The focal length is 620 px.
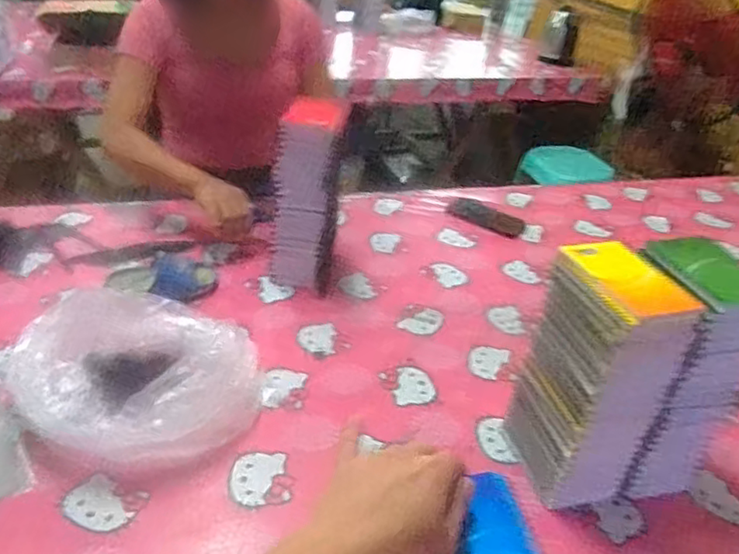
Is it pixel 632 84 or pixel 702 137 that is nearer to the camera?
pixel 702 137

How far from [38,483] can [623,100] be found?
2.575 metres

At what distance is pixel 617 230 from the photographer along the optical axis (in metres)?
1.418

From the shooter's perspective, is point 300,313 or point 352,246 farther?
point 352,246

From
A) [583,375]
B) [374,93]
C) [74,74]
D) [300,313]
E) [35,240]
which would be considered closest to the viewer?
[583,375]

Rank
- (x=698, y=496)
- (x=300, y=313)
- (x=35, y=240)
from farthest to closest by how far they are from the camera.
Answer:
(x=35, y=240) > (x=300, y=313) > (x=698, y=496)

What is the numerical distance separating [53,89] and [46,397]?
1.674m

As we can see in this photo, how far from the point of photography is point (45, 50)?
241.8cm

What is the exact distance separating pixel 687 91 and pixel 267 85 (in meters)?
1.579

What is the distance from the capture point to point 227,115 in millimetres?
1405

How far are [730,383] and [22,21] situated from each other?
8.394ft

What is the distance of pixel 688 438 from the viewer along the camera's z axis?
0.738 m

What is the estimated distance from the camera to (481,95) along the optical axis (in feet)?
8.746

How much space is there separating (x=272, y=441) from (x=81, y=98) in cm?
173.8

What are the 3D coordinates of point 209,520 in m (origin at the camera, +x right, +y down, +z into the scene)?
(-0.179, 0.272, 0.692)

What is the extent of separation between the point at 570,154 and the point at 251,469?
6.891ft

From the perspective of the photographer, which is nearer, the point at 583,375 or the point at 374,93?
the point at 583,375

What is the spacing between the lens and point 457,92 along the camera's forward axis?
2594mm

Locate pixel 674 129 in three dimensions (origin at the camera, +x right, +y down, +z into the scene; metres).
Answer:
(1.104, -0.534, 2.302)

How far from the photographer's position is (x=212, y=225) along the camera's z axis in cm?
111.5

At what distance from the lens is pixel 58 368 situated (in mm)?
763

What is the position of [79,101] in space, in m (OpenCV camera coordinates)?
(-0.973, -0.589, 2.067)

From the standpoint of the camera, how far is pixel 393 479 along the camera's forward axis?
15.09 inches
